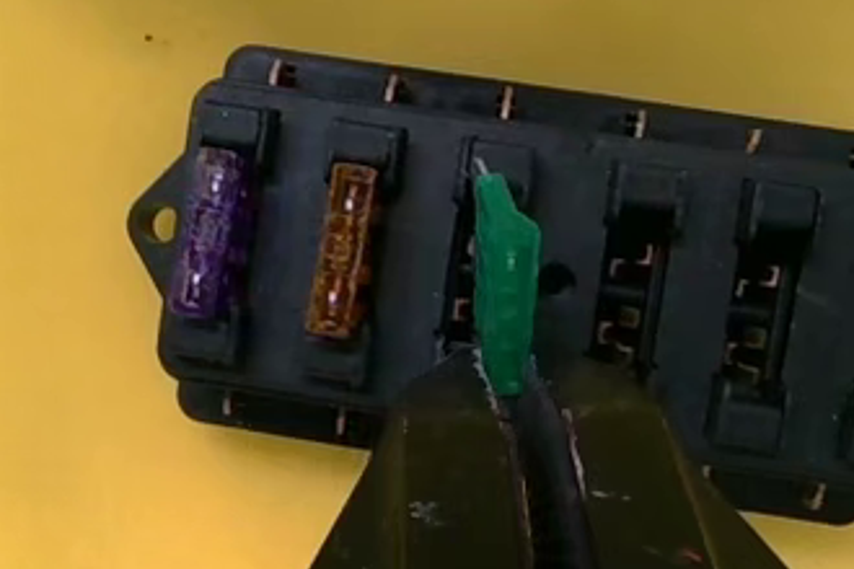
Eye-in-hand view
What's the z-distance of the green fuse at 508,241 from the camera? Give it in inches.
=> 4.0 in
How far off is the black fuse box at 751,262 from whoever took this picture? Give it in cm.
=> 11.4 cm
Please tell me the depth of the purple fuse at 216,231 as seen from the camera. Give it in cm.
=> 11.3 cm
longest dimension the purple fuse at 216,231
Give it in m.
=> 0.019 m
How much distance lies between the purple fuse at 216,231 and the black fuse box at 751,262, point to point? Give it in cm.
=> 6.0 cm
